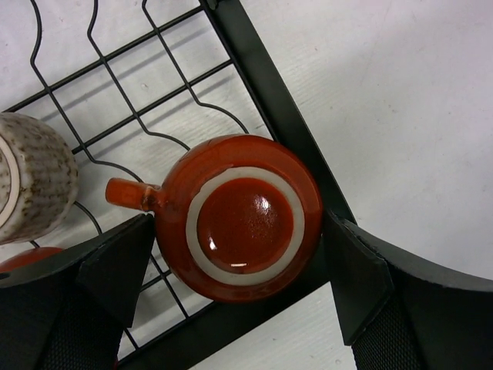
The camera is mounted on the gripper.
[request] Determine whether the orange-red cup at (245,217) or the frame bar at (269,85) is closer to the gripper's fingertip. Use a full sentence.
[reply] The fingertips lie closer to one of the orange-red cup at (245,217) and the frame bar at (269,85): the orange-red cup.
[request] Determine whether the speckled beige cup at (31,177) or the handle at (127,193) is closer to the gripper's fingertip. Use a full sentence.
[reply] The fingertips lie closer to one of the speckled beige cup at (31,177) and the handle at (127,193): the handle.
